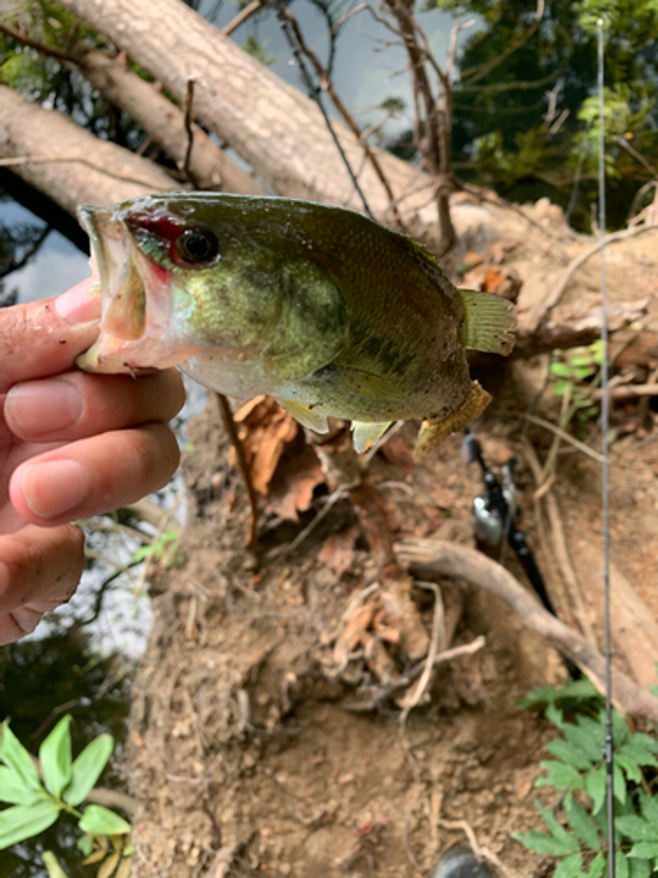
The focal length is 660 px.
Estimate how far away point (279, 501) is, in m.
0.79
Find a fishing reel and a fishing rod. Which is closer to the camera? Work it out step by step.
Fishing reel: at (492, 497), depth ≈ 77.7 cm
Fishing rod: at (604, 446), depth ≈ 57.9 cm
Depths: 57.9 < 77.7
Closer: fishing rod
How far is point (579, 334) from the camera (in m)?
0.77
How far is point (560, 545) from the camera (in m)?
0.83
